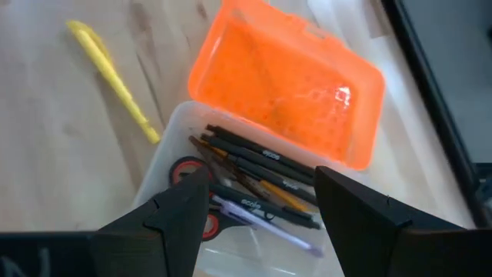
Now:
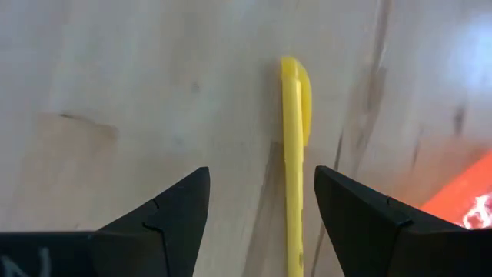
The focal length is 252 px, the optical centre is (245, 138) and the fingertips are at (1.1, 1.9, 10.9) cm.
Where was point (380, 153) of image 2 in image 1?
[166, 49]
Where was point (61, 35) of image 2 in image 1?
out of view
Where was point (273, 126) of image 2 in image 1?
[88, 64]
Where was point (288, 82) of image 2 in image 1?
[79, 34]
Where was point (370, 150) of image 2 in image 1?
[158, 50]
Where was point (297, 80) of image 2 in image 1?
[83, 31]
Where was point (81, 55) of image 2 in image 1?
out of view
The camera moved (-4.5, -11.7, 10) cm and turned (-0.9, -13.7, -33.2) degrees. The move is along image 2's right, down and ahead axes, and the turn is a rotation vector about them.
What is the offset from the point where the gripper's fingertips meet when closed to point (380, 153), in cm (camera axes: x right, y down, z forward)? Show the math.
In image 1: (166, 49)
Lens distortion: small
Corrected for the turn = (166, 49) rotated by (0.9, 13.7, 33.2) degrees = (286, 35)
Parallax in y = 35 - 153 = -118 px
Pixels from centre = 35 - 138 = -103 px
Depth = (focal length * move down - pixels from centre * move ahead) / parallax = (252 * (-11.7) - (-103) * 10) / (-118) = (-2948.4 - (-1030)) / (-118) = -1918.4 / (-118) = 16.3 cm
Right of the camera ~ 8.9 cm
Down from the camera ~ 1.0 cm
Offset = (right, down, depth) - fingertips = (8.9, 1.0, 16.3) - (1.1, 1.9, 10.9) = (7.8, -0.9, 5.4) cm
Between the fingers? no
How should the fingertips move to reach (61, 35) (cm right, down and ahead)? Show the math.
In image 1: out of view, so can't triangulate
Estimated depth ~ 13.4 cm
Right of the camera ~ -10.0 cm
Down from the camera ~ -5.6 cm
Offset = (right, down, depth) - fingertips = (-10.0, -5.6, 13.4) - (1.1, 1.9, 10.9) = (-11.1, -7.5, 2.5) cm
Between the fingers? no
